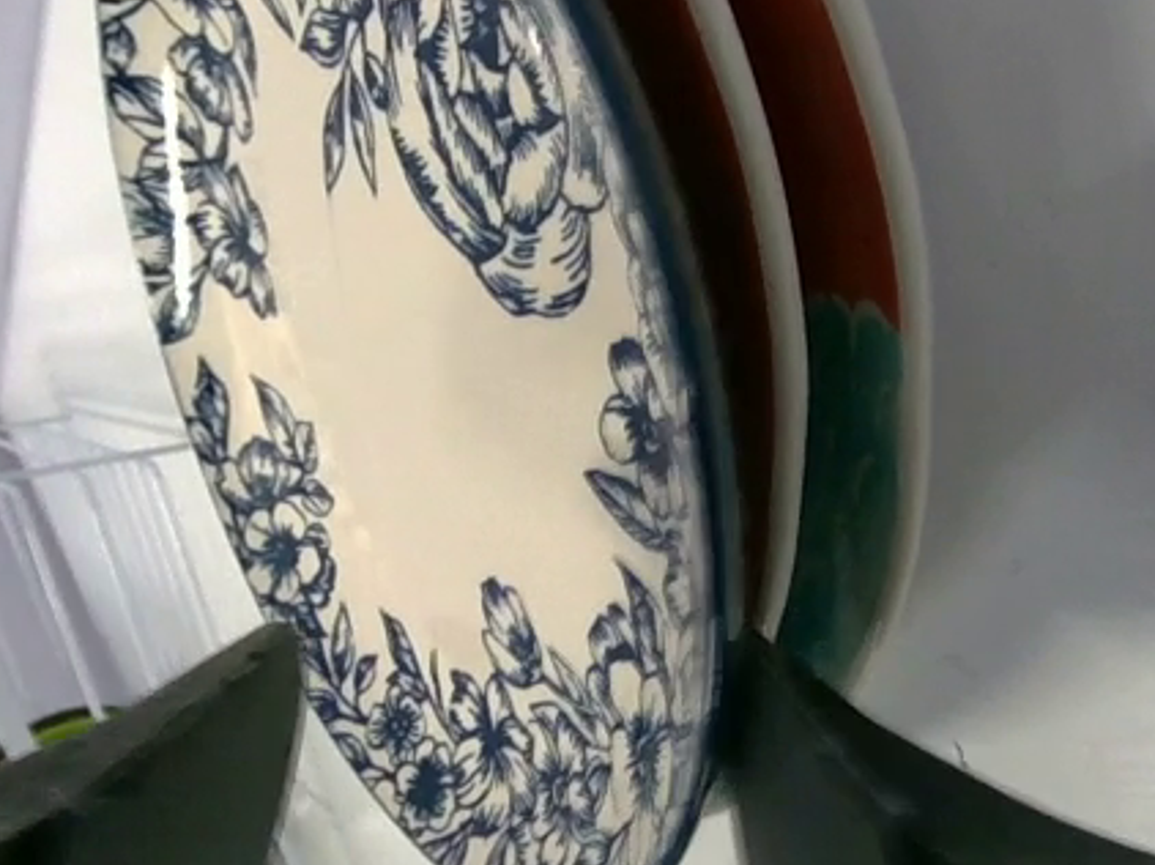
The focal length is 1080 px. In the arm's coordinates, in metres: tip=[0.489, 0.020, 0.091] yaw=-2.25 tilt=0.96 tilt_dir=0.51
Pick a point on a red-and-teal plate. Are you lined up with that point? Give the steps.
Red-and-teal plate: pixel (838, 384)
Going straight down, the gripper lands at: (834, 496)
Error right in the image ≈ 0.020 m
Error up in the image ≈ 0.037 m
Image right, in the arm's axes = (cos(yaw), sin(yaw)) = (cos(-2.25), sin(-2.25)) = (-0.628, -0.778)
Image up, in the arm's axes = (-sin(yaw), cos(yaw)) = (0.778, -0.628)
Move = error right × image right + error up × image up = 0.020 × (-0.628, -0.778) + 0.037 × (0.778, -0.628) = (0.016, -0.039) m
Target = tip + move = (0.489, 0.020) + (0.016, -0.039) = (0.505, -0.019) m
Length of the move = √(0.016² + (-0.039)²) = 0.042 m
Lined up (within 0.02 m)? 0.042 ≥ 0.02, so no
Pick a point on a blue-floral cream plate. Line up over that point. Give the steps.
Blue-floral cream plate: pixel (444, 329)
Going straight down, the gripper lands at: (834, 496)
Error right in the image ≈ -0.067 m
Error up in the image ≈ 0.016 m
Image right, in the arm's axes = (cos(yaw), sin(yaw)) = (cos(-2.25), sin(-2.25)) = (-0.628, -0.778)
Image up, in the arm's axes = (-sin(yaw), cos(yaw)) = (0.778, -0.628)
Move = error right × image right + error up × image up = -0.067 × (-0.628, -0.778) + 0.016 × (0.778, -0.628) = (0.055, 0.042) m
Target = tip + move = (0.489, 0.020) + (0.055, 0.042) = (0.544, 0.062) m
Length of the move = √(0.055² + 0.042²) = 0.069 m
Lined up already (within 0.02 m)? 0.069 ≥ 0.02, so no
